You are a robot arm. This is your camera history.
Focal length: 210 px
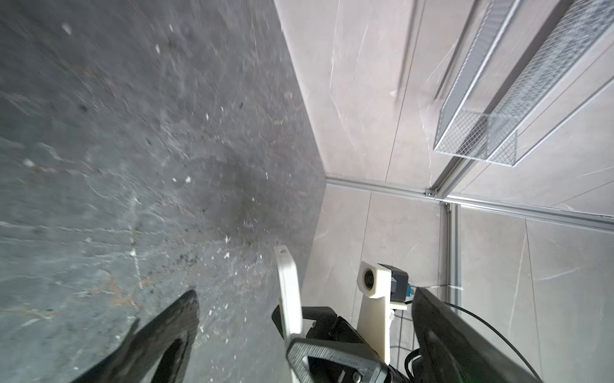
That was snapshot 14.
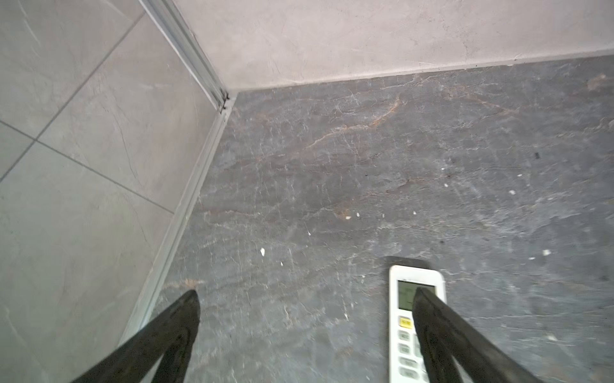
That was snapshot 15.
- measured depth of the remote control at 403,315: 9.2 inches
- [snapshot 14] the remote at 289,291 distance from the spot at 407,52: 16.4 inches
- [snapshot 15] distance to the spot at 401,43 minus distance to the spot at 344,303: 5.2 inches
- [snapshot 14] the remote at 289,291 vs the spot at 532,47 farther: The spot at 532,47
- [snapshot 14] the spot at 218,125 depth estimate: 10.4 inches
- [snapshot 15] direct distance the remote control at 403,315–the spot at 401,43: 16.0 inches
